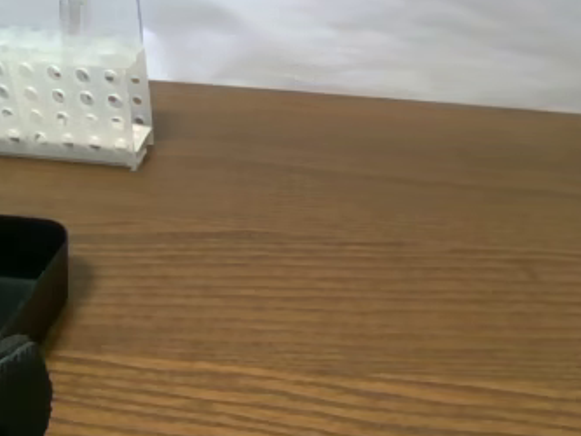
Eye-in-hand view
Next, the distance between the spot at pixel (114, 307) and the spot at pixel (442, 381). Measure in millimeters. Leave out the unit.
194
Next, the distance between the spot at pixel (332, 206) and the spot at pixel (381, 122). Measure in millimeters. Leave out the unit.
163
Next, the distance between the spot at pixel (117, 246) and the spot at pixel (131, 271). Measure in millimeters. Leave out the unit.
29
